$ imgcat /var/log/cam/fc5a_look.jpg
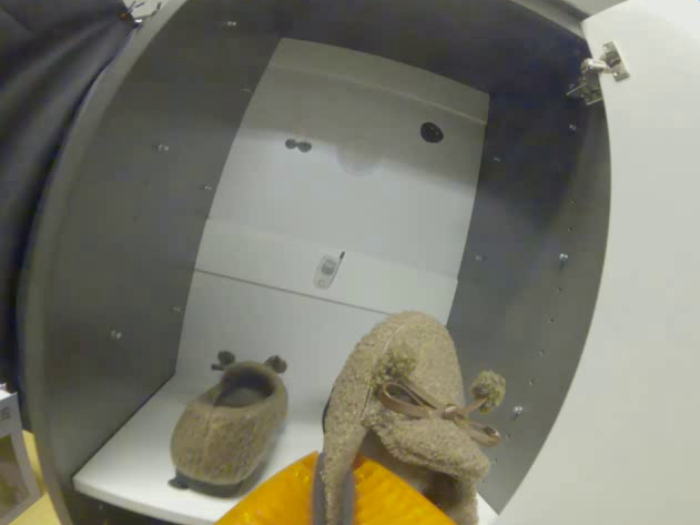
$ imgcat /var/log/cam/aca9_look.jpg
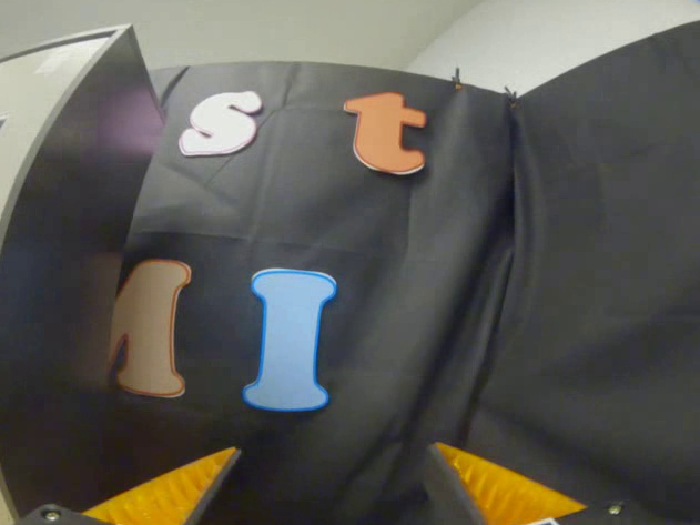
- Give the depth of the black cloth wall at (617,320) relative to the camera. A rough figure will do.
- about 47 centimeters
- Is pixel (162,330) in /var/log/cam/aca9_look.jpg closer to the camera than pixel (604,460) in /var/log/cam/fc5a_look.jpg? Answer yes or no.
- no
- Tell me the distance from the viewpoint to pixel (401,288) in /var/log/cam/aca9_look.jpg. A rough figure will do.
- about 73 centimeters
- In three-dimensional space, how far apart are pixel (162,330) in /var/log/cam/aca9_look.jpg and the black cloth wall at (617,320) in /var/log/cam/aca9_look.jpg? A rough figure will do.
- about 84 centimeters
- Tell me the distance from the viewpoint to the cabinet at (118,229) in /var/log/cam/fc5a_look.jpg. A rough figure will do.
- about 20 centimeters
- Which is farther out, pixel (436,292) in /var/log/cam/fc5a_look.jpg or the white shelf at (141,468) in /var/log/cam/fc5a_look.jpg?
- pixel (436,292) in /var/log/cam/fc5a_look.jpg
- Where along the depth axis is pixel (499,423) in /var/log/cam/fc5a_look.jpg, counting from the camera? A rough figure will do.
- about 29 centimeters
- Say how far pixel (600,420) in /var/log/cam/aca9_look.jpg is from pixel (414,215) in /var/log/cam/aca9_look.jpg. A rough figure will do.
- about 58 centimeters
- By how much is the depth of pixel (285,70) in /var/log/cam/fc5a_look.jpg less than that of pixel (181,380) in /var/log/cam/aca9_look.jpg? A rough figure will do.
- 17 centimeters
